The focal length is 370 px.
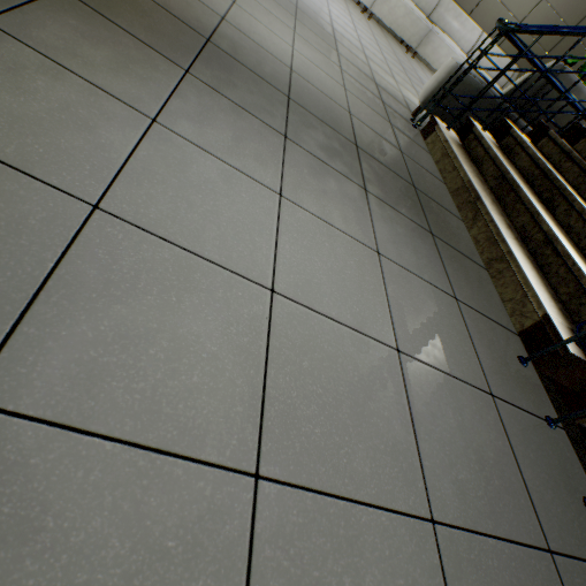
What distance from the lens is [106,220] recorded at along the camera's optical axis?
2.81 ft

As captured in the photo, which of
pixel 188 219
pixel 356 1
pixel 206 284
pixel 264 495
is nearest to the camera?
pixel 264 495

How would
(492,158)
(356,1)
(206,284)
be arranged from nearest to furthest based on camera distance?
(206,284)
(492,158)
(356,1)

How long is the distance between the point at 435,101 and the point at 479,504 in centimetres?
348

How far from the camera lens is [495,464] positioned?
1213 millimetres

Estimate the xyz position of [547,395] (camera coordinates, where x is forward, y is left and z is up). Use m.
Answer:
(1.77, -1.18, -0.48)

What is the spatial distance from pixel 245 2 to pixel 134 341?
3.03m

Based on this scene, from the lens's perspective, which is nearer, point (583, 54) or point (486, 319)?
point (486, 319)

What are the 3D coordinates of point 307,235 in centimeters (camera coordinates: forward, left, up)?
(135, -5, 21)

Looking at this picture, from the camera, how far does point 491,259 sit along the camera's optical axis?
92.9 inches

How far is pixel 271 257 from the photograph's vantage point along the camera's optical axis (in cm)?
115

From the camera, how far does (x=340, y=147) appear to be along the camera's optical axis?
2.09 m

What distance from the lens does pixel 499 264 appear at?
2.29m

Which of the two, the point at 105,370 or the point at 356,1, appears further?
the point at 356,1

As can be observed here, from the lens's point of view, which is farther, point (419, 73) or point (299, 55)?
point (419, 73)

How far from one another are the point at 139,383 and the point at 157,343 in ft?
0.32

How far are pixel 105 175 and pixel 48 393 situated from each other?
1.94 ft

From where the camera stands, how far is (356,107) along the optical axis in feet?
9.25

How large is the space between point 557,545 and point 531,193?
96.8 inches

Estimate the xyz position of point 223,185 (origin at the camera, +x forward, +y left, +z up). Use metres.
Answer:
(1.22, 0.23, 0.36)

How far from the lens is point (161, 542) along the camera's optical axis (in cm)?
57

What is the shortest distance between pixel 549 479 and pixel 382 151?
6.69 ft

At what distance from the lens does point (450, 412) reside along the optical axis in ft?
4.05
